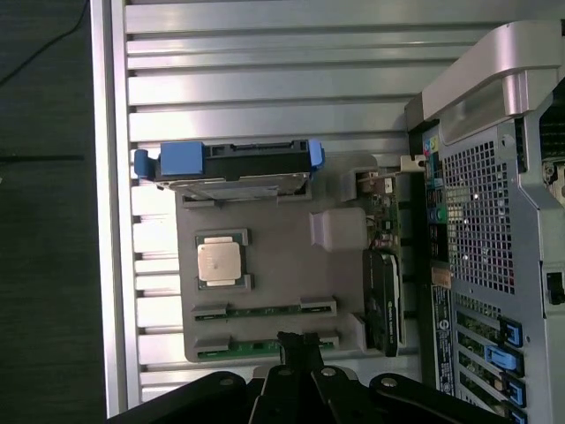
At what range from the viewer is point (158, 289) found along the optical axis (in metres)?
0.373

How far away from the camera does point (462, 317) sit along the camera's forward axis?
12.87 inches

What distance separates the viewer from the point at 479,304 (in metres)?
0.282

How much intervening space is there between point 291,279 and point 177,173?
0.194m

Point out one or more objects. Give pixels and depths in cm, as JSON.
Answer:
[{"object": "ram", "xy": [239, 347], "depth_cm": 35.4}]

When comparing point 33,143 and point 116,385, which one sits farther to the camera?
point 33,143

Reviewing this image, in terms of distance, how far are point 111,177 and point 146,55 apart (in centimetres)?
14.1

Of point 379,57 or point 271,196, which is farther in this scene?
point 379,57

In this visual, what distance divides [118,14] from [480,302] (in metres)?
0.459

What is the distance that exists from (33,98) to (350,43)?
1291mm

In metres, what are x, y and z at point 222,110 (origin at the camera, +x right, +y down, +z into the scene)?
(-0.064, -0.115, 0.379)

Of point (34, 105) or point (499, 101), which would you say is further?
point (34, 105)

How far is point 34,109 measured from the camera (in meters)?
1.220

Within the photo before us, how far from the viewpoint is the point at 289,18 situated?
1.261 ft

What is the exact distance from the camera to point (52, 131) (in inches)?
47.84

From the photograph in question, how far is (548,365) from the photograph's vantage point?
0.693 ft

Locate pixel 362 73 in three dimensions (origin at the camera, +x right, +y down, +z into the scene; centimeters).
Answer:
(9.0, -15.8, 38.4)

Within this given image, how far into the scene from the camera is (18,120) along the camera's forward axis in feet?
3.996
